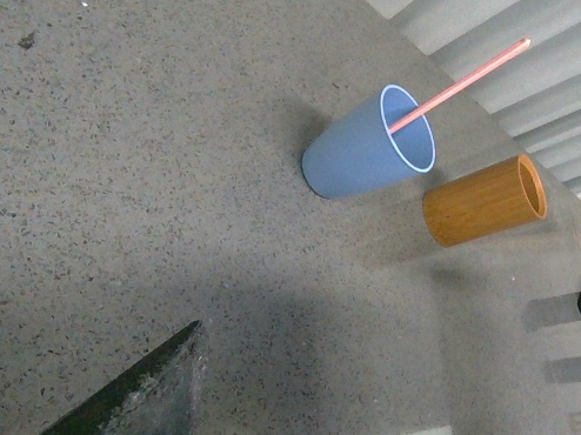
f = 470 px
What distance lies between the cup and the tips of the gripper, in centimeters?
about 28.8cm
